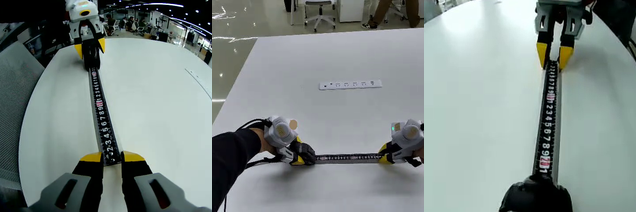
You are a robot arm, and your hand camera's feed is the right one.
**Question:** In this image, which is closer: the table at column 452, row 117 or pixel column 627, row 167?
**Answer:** Closer: pixel column 627, row 167

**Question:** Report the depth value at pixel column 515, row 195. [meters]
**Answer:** It's roughly 0.086m from the lens.

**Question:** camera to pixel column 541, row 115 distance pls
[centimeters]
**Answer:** 22.4cm.

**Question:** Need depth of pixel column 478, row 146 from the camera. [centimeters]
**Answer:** Approximately 20.3cm.

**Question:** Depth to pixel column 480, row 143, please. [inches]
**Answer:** It's about 8.1in away.

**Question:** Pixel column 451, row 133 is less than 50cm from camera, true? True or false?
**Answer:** True.

